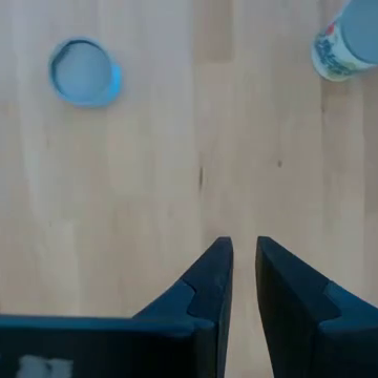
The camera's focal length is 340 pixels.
1. What's the along-axis gap between the gripper tips and the pale-labelled can located at 366,38?
Depth-wise, along the approach, the pale-labelled can located at 366,38 lies in front of the fingers by 9.1 in.
2. Forward distance along the gripper's pointing direction, fingertips to the blue-rimmed can located at 85,72?
The approach depth from the fingertips to the blue-rimmed can located at 85,72 is about 10.4 in.
3. What's the left-right and up-down distance between where the gripper is pointing and the blue-rimmed can located at 85,72?
For the TCP to aim directly at the blue-rimmed can located at 85,72, the required in-plane correction is 5.4 in left and 2.1 in up.
4. Say the move that gets the fingers lined up with the pale-labelled can located at 366,38.
Aligning the claw with the pale-labelled can located at 366,38 in the gripper's frame takes 5.0 in right and 3.2 in up.
